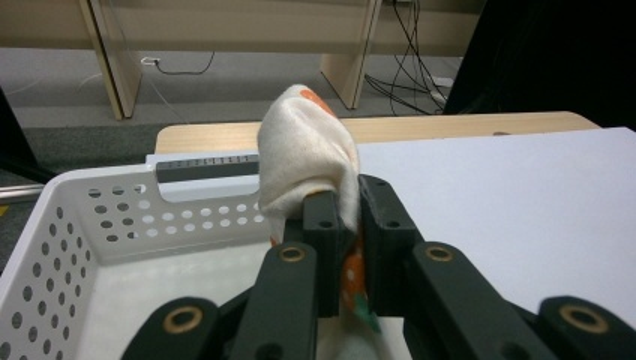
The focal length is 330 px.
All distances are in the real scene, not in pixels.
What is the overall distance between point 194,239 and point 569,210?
44.4 cm

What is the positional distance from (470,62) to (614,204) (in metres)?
1.175

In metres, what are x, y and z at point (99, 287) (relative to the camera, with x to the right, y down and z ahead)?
(-0.169, 0.083, 0.251)

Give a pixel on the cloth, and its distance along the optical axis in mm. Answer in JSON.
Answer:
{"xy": [308, 150], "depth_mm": 96}

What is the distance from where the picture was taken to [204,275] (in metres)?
0.271

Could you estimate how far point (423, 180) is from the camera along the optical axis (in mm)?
413

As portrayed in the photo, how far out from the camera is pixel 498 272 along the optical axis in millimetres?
316

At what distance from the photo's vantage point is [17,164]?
1.149 meters

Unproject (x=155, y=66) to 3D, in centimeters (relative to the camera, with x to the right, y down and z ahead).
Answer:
(-106.1, -74.1, 210.9)

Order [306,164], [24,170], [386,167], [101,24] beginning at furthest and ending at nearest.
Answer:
[101,24] > [24,170] > [386,167] > [306,164]

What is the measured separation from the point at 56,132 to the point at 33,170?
1.246 feet

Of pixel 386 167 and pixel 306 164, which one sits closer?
pixel 306 164

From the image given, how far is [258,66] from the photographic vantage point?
2284 mm

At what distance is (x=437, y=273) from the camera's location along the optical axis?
6.4 centimetres

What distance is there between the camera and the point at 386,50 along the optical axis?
174.0 centimetres

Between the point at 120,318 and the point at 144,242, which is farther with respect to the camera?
the point at 144,242

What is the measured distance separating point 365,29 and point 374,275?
1.816m

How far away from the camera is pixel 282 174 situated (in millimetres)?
97
